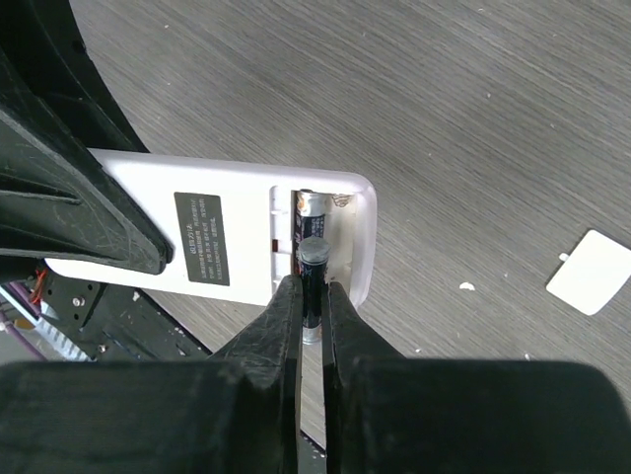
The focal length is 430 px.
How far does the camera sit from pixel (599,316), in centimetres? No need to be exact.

28

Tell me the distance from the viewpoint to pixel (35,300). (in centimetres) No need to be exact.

44

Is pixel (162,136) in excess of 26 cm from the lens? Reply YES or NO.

YES

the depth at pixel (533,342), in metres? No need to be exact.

0.29

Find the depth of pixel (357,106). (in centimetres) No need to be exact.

31

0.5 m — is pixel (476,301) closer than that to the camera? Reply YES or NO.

YES

